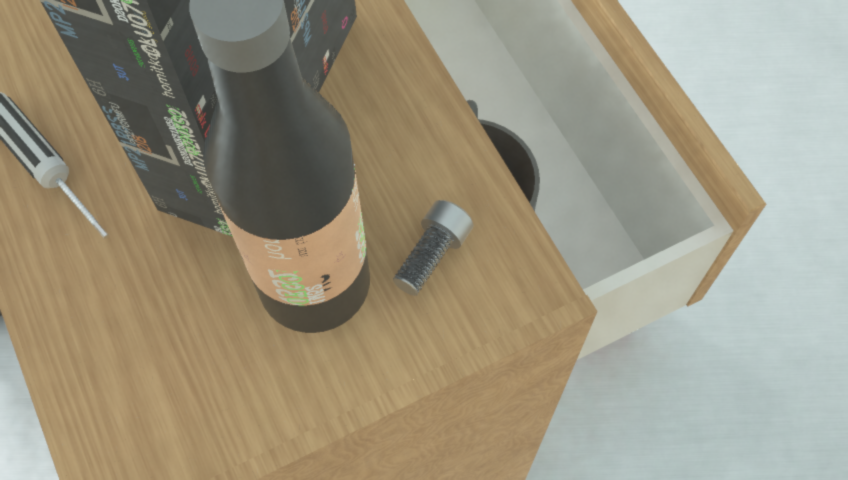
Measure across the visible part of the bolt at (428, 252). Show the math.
Real size ≈ 5.3 cm
Endpoints: (403, 290), (459, 206)
Size in pixels = √((459 − 403)² + (290 − 206)²) = 101 px
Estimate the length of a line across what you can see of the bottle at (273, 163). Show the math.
Real size ≈ 5.8 cm
Endpoints: (206, 173), (351, 152)
Size in pixels = √((351 − 206)² + (173 − 152)²) = 147 px
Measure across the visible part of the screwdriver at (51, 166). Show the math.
Real size ≈ 1.8 cm
Endpoints: (36, 179), (62, 158)
Size in pixels = √((62 − 36)² + (179 − 158)²) = 33 px
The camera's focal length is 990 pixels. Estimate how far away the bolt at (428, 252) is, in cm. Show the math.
Distance = focal length × real size ÷ size in pixels = 990 × 5.3 ÷ 101 = 52.0 cm
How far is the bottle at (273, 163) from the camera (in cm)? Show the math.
Distance = focal length × real size ÷ size in pixels = 990 × 5.8 ÷ 147 = 39.1 cm
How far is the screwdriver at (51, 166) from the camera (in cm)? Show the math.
Distance = focal length × real size ÷ size in pixels = 990 × 1.8 ÷ 33 = 54.0 cm
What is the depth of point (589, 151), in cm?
71.4
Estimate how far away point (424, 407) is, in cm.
51.7
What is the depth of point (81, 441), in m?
0.49
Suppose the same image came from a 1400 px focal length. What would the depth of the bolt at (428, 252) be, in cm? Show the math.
Distance = focal length × real size ÷ size in pixels = 1400 × 5.3 ÷ 101 = 73.5 cm
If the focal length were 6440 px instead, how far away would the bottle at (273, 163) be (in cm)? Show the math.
Distance = focal length × real size ÷ size in pixels = 6440 × 5.8 ÷ 147 = 254.1 cm
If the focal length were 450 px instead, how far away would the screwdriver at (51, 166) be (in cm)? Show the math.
Distance = focal length × real size ÷ size in pixels = 450 × 1.8 ÷ 33 = 24.5 cm
